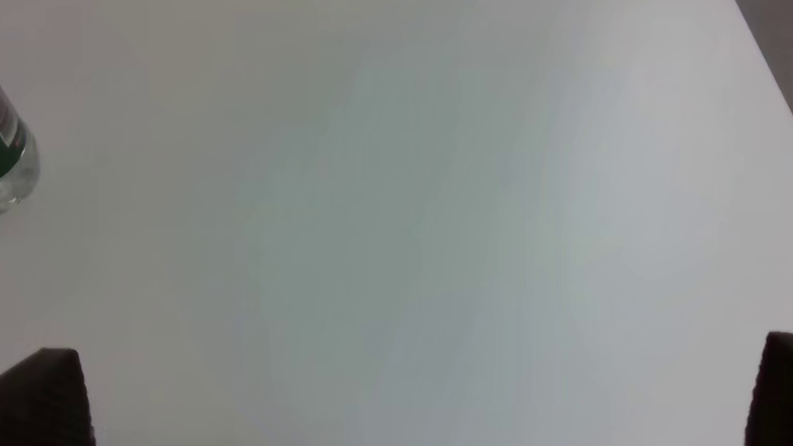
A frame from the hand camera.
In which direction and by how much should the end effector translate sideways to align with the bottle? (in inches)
left 8.0 inches
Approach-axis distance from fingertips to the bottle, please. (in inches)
11.5 inches
